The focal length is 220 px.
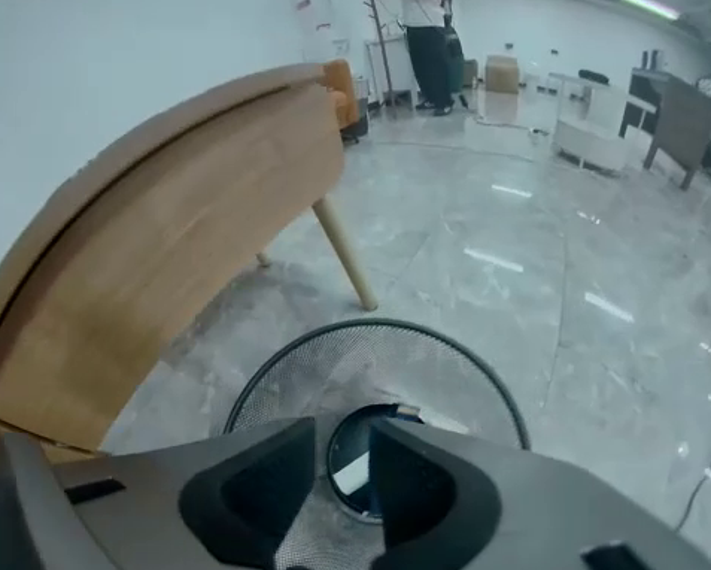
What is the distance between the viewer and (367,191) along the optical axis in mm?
911

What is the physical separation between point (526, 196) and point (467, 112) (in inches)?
63.15

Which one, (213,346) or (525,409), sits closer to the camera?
(525,409)

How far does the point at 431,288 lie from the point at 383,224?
304 millimetres

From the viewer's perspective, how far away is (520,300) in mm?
468

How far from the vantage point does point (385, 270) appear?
60.1 cm

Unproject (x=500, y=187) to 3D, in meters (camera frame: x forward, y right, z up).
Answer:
(0.787, 0.571, 0.395)

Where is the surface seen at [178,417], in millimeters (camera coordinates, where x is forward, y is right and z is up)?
(433, -468, -339)

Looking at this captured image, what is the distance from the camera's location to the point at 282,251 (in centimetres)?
75.9

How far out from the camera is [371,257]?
0.647m

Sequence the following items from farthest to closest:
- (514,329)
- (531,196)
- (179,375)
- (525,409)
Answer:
(531,196)
(179,375)
(514,329)
(525,409)

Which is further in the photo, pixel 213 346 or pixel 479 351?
pixel 213 346

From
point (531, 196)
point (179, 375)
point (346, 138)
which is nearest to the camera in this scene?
point (179, 375)

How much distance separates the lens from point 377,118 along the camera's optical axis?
1.883 metres

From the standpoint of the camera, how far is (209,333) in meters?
0.590

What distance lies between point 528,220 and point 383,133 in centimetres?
126.1

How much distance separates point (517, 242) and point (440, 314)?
359 mm

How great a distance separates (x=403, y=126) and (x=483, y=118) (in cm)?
69.2

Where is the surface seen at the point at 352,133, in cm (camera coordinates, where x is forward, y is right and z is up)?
(137.6, -1.2, 101.5)

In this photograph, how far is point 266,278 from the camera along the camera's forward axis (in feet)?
2.257

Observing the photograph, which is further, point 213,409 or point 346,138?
point 346,138

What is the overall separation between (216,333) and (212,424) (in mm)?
264

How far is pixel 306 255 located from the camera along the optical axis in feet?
2.343
